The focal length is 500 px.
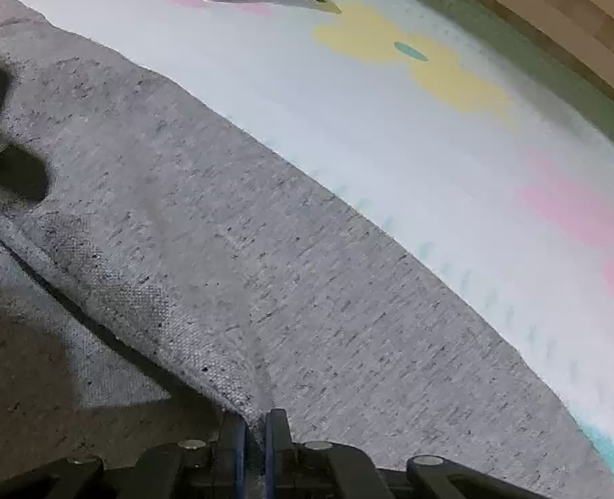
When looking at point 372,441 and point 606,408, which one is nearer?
point 372,441

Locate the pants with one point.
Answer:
[254, 268]

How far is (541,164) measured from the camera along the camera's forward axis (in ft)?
1.756

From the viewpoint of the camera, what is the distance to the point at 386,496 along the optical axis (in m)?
0.073

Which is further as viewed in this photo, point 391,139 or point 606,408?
point 391,139

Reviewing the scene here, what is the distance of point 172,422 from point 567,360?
27.5 cm

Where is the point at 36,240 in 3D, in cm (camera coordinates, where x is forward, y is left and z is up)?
(17.0, 10.0, 0.6)

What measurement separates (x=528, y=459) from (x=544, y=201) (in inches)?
13.34

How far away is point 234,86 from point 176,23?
0.379ft

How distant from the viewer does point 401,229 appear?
1.091ft

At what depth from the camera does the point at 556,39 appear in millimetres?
1007

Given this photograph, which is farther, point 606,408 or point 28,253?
point 606,408

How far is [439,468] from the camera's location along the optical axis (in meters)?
0.086

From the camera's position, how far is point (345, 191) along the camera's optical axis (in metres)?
0.337

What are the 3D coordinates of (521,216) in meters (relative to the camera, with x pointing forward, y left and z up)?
(0.424, -0.191, 0.034)

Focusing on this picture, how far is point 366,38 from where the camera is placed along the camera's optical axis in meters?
0.583

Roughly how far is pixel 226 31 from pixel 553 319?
378 millimetres

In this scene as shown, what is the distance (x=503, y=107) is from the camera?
617mm
